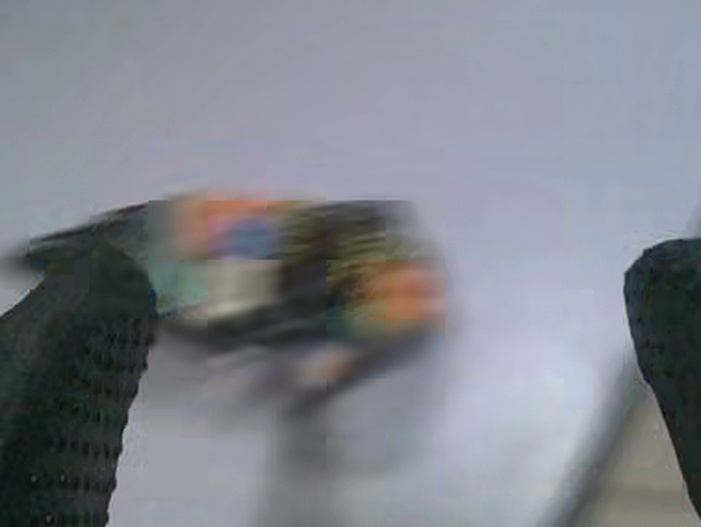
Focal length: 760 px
Range to the point at (483,301)? Round it.
Answer: About 20 centimetres.
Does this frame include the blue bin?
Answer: nope
Give me the range from the camera to the point at (332,457). Round it.
Answer: Looks like 17 centimetres.
At which pixel can you see the crumpled colourful wrapper, and how far away, in cm?
Answer: (279,273), 18 centimetres
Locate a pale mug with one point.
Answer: I'd need a view that shows the pale mug, and this one doesn't.
